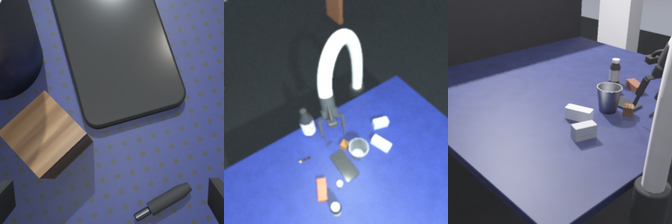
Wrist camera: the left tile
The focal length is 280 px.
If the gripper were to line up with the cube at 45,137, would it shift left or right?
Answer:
left
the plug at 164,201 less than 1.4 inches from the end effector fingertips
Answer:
no
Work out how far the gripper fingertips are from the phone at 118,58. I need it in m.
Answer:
0.103 metres
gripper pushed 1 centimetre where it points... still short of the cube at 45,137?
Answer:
yes
